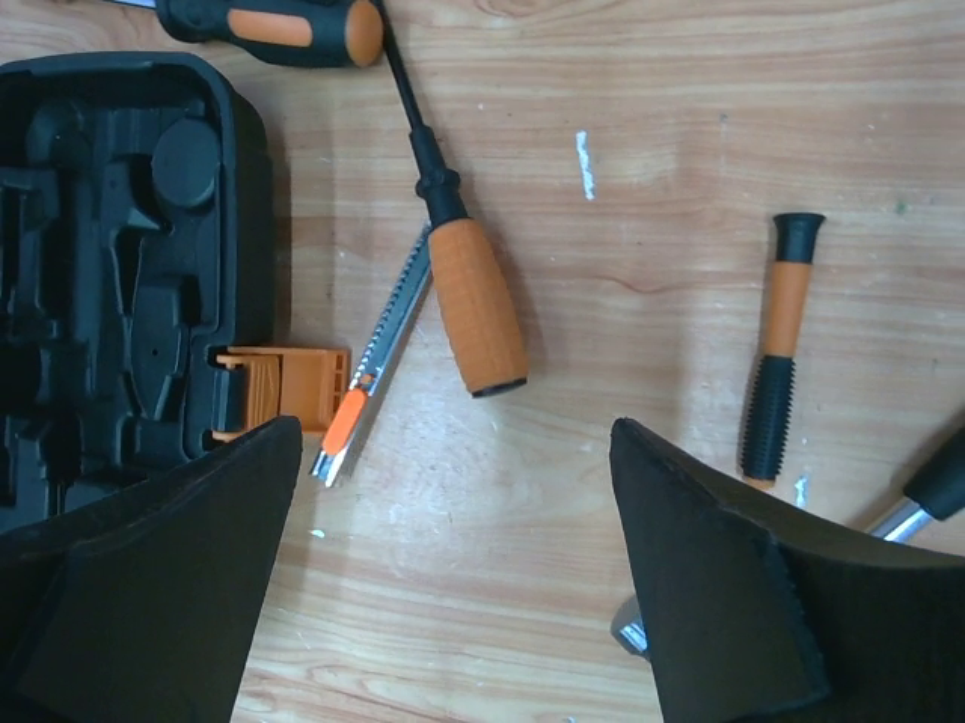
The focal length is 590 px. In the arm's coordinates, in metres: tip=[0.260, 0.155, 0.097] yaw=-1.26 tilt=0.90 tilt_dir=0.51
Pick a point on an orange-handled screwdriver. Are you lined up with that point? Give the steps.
Orange-handled screwdriver: at (480, 323)
Going straight down, the gripper lands at: (512, 408)
Offset right in the picture ≈ -0.007 m
Offset up in the picture ≈ 0.032 m
Picture right, in the arm's axes = (cos(yaw), sin(yaw)) = (cos(-1.26), sin(-1.26)) = (0.306, -0.952)
Picture up, in the arm's axes = (-sin(yaw), cos(yaw)) = (0.952, 0.306)
Move = offset right × picture right + offset up × picture up = -0.007 × (0.306, -0.952) + 0.032 × (0.952, 0.306) = (0.028, 0.016) m
Target = tip + move = (0.260, 0.155) + (0.028, 0.016) = (0.288, 0.171) m
Length of the move = √(0.028² + 0.016²) = 0.032 m
Lined up (within 0.02 m)? 0.032 ≥ 0.02, so no
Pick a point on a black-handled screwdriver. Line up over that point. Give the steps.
Black-handled screwdriver: at (299, 33)
Going straight down, the gripper lands at: (512, 408)
Offset right in the picture ≈ -0.075 m
Offset up in the picture ≈ 0.141 m
Picture right, in the arm's axes = (cos(yaw), sin(yaw)) = (cos(-1.26), sin(-1.26)) = (0.306, -0.952)
Picture up, in the arm's axes = (-sin(yaw), cos(yaw)) = (0.952, 0.306)
Move = offset right × picture right + offset up × picture up = -0.075 × (0.306, -0.952) + 0.141 × (0.952, 0.306) = (0.111, 0.115) m
Target = tip + move = (0.260, 0.155) + (0.111, 0.115) = (0.371, 0.270) m
Length of the move = √(0.111² + 0.115²) = 0.160 m
Lined up before moving (within 0.02 m)? 0.160 ≥ 0.02, so no
